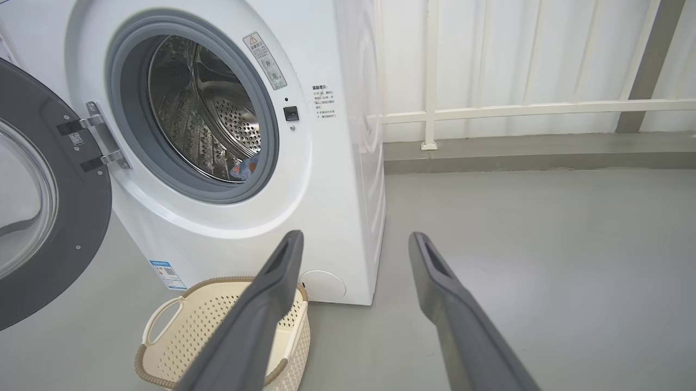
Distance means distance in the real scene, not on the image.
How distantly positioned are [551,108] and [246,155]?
1.142m

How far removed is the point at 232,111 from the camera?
0.744 m

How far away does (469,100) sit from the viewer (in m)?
1.104

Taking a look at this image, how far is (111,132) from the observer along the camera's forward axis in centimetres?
49.0

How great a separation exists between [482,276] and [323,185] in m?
0.464

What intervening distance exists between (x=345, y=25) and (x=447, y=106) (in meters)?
0.901

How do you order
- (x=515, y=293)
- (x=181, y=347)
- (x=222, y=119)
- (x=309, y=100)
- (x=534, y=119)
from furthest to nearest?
1. (x=534, y=119)
2. (x=222, y=119)
3. (x=515, y=293)
4. (x=181, y=347)
5. (x=309, y=100)

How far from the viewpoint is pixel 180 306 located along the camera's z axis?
1.720 ft

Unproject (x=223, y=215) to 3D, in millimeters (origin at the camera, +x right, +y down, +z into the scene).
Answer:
(-264, 43, 552)

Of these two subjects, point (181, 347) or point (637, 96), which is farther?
point (637, 96)

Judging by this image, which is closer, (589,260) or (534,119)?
(589,260)

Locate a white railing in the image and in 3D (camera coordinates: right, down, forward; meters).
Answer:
(489,111), at (0.562, -0.339, 1.056)

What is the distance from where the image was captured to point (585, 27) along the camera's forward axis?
913mm

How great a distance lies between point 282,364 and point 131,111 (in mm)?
519

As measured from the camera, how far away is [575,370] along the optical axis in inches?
17.06

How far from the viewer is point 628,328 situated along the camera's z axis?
0.475 meters

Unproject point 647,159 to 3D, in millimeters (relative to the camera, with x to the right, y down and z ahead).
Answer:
(1107, -133, 932)

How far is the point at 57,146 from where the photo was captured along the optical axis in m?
0.420
